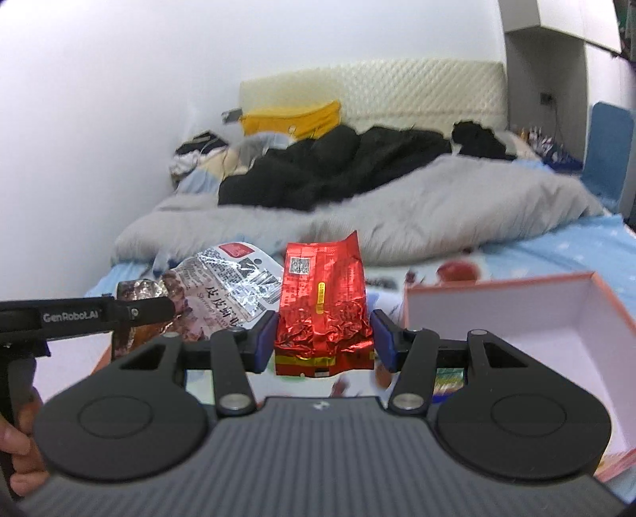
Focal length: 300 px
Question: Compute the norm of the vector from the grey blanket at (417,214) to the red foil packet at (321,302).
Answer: Roughly 568 millimeters

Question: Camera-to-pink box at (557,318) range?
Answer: Roughly 370 millimeters

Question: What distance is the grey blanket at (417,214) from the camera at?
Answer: Roughly 660 millimeters

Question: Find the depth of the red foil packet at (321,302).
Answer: Roughly 148 millimeters

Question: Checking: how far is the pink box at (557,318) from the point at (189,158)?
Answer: Roughly 1970 millimeters

